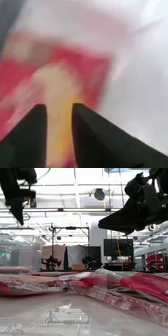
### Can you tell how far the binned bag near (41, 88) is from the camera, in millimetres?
289

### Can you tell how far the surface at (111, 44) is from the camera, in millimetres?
300

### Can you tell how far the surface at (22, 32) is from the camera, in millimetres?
310

